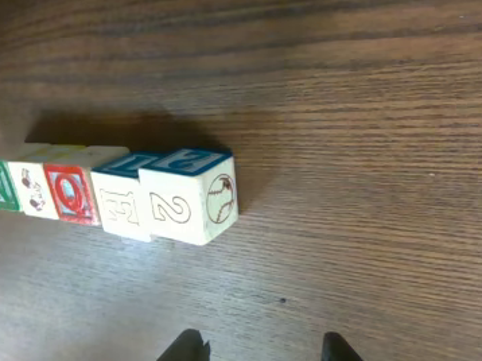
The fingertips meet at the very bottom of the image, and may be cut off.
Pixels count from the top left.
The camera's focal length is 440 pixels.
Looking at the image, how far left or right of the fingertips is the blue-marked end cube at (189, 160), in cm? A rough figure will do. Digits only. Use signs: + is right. -3
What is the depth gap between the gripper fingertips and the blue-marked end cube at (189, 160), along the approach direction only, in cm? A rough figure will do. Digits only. 10
